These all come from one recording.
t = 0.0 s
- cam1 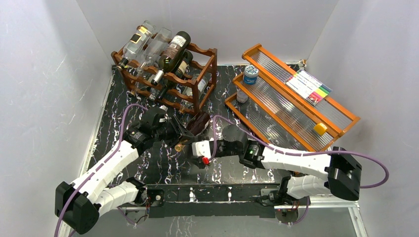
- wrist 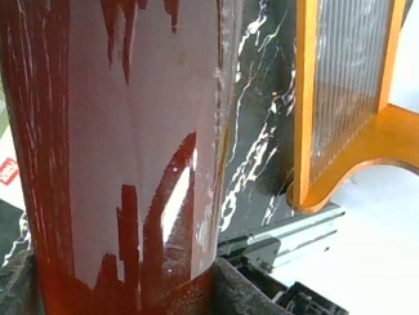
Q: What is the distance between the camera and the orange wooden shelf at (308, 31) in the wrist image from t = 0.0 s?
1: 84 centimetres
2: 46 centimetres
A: 2
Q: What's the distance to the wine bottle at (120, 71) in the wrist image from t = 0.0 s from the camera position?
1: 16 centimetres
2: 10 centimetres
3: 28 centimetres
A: 2
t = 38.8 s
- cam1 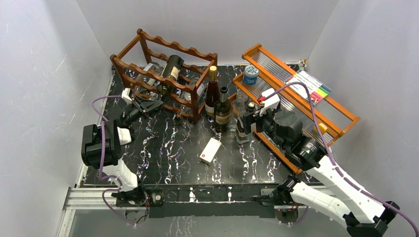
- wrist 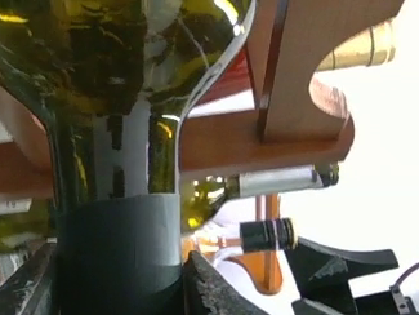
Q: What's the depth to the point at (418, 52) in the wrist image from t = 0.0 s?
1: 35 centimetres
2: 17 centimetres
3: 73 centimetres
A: 3
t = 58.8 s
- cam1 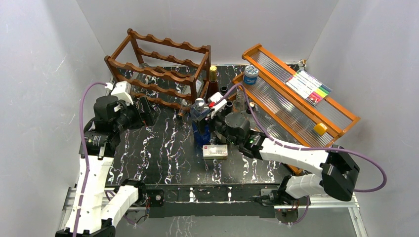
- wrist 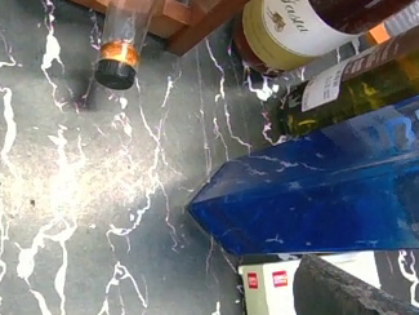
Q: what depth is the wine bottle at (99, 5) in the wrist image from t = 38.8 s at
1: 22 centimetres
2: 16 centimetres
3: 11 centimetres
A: 3
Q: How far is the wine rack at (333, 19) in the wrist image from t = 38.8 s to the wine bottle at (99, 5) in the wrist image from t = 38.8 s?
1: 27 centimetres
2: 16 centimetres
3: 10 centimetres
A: 3
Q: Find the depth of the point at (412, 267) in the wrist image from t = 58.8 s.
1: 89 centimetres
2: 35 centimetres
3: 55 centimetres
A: 3
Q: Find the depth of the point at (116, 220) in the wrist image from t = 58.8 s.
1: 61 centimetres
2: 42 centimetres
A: 2
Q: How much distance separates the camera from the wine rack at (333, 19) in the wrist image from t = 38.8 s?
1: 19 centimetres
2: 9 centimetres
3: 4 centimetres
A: 1
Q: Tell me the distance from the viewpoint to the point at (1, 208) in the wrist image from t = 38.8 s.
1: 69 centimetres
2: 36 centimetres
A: 2
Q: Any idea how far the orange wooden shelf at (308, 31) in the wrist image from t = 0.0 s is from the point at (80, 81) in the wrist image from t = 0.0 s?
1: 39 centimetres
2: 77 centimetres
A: 1
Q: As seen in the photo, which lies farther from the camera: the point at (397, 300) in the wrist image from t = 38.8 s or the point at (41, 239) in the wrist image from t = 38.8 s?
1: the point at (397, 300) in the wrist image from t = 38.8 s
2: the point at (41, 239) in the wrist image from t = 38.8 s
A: 1
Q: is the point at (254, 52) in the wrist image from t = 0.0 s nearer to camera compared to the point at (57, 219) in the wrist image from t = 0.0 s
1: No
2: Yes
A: 1
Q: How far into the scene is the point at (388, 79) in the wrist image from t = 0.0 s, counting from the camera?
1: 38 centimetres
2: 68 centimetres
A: 2
